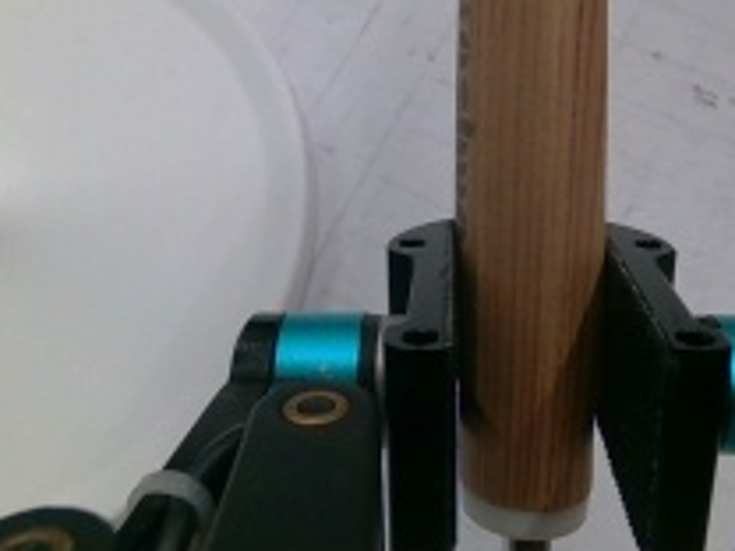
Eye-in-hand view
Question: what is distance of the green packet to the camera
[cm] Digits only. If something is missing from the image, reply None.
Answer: None

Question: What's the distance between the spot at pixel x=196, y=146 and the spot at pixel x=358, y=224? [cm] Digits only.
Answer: 5.4

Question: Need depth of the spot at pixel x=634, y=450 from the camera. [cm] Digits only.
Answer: 7.3

